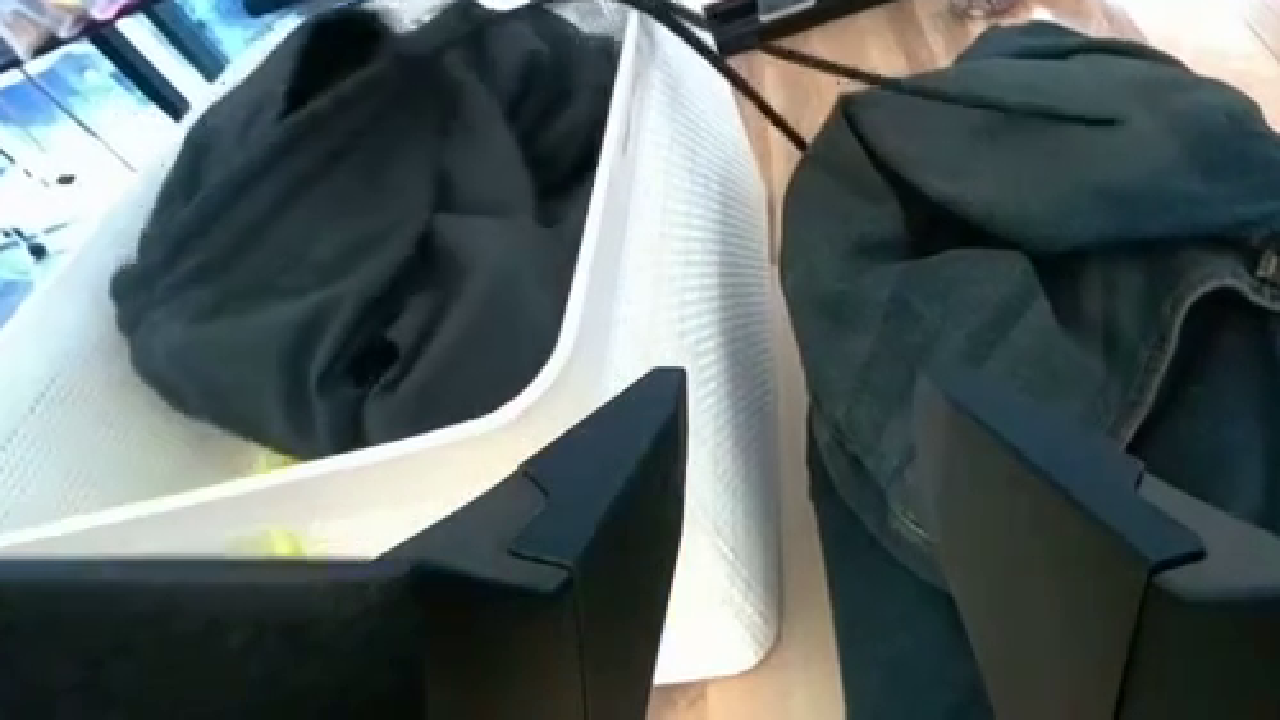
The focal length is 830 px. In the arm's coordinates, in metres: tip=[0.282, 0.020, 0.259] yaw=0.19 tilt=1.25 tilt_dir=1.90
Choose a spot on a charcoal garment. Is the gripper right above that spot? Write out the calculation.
Charcoal garment: pixel (359, 237)
Going straight down, the gripper lands: below the image
Error right in the image ≈ -0.209 m
Error up in the image ≈ 0.214 m
Image right, in the arm's axes = (cos(yaw), sin(yaw)) = (cos(0.19), sin(0.19)) = (0.982, 0.189)
Image up, in the arm's axes = (-sin(yaw), cos(yaw)) = (-0.189, 0.982)
Move = error right × image right + error up × image up = -0.209 × (0.982, 0.189) + 0.214 × (-0.189, 0.982) = (-0.246, 0.171) m
Target = tip + move = (0.282, 0.020) + (-0.246, 0.171) = (0.036, 0.191) m
Distance to move = √((-0.246)² + 0.171²) = 0.300 m
Lined up (within 0.02 m)? 0.300 ≥ 0.02, so no
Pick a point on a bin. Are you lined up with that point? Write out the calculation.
Bin: pixel (664, 260)
Going straight down, the gripper lands: below the image
Error right in the image ≈ -0.074 m
Error up in the image ≈ 0.168 m
Image right, in the arm's axes = (cos(yaw), sin(yaw)) = (cos(0.19), sin(0.19)) = (0.982, 0.189)
Image up, in the arm's axes = (-sin(yaw), cos(yaw)) = (-0.189, 0.982)
Move = error right × image right + error up × image up = -0.074 × (0.982, 0.189) + 0.168 × (-0.189, 0.982) = (-0.104, 0.151) m
Target = tip + move = (0.282, 0.020) + (-0.104, 0.151) = (0.178, 0.171) m
Distance to move = √((-0.104)² + 0.151²) = 0.183 m
Lined up (within 0.02 m)? 0.183 ≥ 0.02, so no
